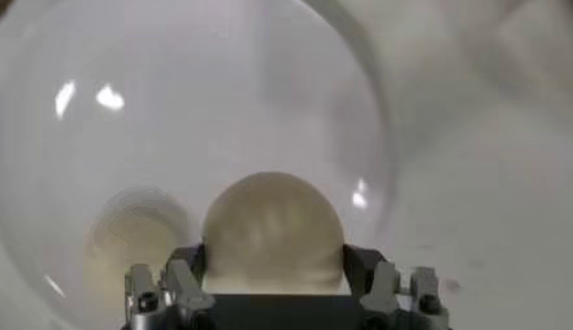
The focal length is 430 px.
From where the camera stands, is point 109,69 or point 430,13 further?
point 430,13

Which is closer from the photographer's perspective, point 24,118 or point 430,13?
point 24,118

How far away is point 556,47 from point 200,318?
0.379m

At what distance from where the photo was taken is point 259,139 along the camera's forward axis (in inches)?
13.97

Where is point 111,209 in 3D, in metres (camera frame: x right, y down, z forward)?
(-0.149, 0.038, 0.352)

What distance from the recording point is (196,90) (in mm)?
337

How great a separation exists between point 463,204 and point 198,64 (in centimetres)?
26.8

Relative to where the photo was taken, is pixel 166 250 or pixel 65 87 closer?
pixel 65 87

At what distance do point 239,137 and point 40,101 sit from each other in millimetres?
159

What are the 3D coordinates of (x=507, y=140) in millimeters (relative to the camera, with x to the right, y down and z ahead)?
(195, -22, 392)

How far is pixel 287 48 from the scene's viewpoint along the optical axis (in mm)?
329

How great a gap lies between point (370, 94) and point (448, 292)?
220 millimetres

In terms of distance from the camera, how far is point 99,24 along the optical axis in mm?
305

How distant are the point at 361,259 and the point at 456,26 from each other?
0.240 metres

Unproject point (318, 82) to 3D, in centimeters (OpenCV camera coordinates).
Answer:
(2.5, -6.5, 33.8)

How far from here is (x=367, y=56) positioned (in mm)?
354

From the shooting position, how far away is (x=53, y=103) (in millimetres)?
321

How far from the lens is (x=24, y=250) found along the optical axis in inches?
13.43

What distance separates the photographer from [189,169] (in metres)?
0.354

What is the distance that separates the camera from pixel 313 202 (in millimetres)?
229

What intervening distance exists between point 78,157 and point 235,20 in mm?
170
